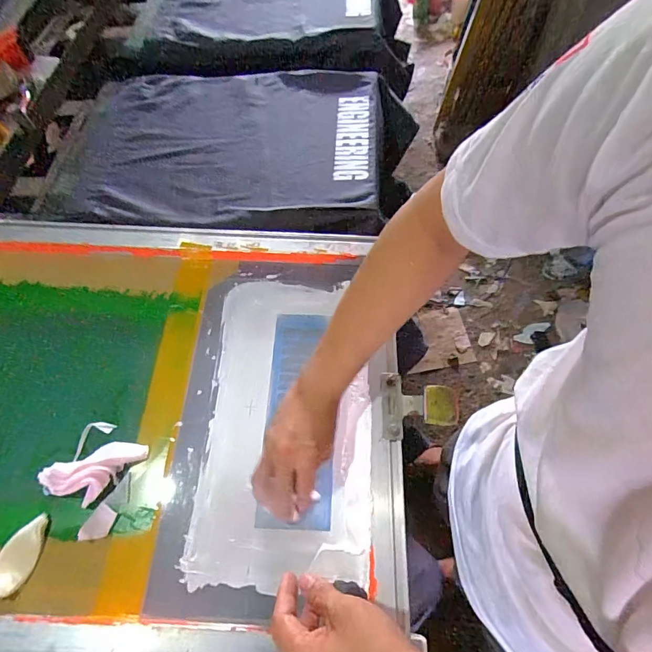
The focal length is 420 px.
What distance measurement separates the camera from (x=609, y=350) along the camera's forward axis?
0.750 feet

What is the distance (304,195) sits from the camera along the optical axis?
28.39 inches

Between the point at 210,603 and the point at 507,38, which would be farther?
the point at 507,38

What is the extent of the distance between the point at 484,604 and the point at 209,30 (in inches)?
49.34

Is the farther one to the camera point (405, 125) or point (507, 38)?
point (507, 38)

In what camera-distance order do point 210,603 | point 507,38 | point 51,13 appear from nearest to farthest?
point 210,603, point 51,13, point 507,38

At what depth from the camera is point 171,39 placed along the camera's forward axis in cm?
101.9

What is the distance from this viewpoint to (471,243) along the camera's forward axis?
1.157ft

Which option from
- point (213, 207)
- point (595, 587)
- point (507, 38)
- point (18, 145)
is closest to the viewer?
point (595, 587)

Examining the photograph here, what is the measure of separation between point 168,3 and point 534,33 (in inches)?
70.95

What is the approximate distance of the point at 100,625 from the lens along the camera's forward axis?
409 mm

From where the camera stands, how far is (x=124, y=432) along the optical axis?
526 mm

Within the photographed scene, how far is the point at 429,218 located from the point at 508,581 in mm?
367

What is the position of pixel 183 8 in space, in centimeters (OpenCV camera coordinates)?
(-36.5, -81.6, 107.0)

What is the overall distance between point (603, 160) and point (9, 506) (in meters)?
0.633

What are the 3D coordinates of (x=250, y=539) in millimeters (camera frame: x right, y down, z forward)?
(-85, 240, 468)

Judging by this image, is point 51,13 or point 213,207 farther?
point 51,13

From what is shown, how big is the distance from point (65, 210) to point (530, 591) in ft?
2.854

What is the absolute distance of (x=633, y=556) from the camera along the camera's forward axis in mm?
257

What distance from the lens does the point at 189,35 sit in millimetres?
1007

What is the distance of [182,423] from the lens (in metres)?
0.528

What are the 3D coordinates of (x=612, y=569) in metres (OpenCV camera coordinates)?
(0.192, 0.164, 0.279)

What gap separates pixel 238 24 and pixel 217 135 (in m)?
0.428
